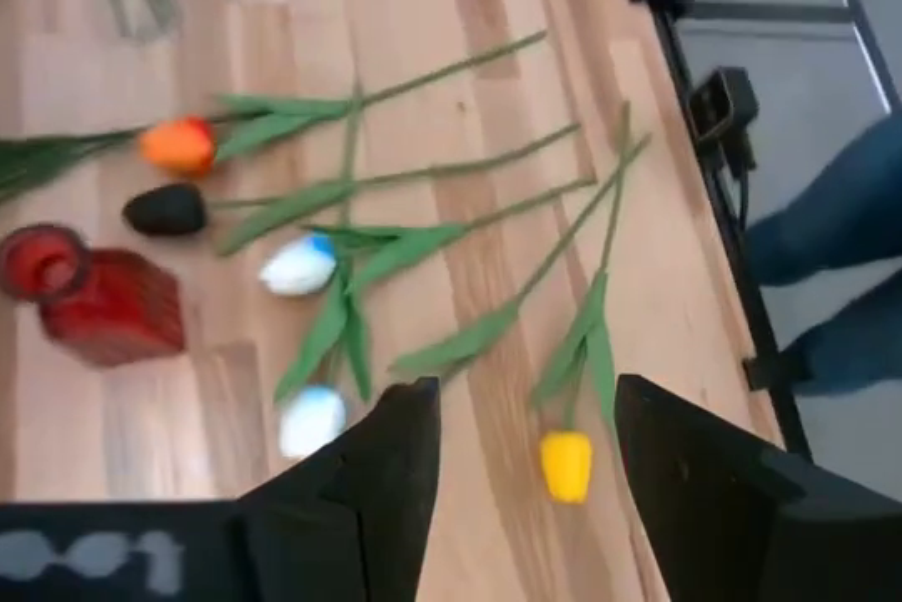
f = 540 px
In which direction and by how much should the end effector translate sideways to align with the yellow tulip (millimeters)? Right: 40 mm.
wrist view, how much up or down to line the jaws with the yellow tulip (millimeters)? Down: 153 mm.
What distance along the pointing axis separates the jaws from the yellow tulip (millimeters)? Roughly 187 mm.
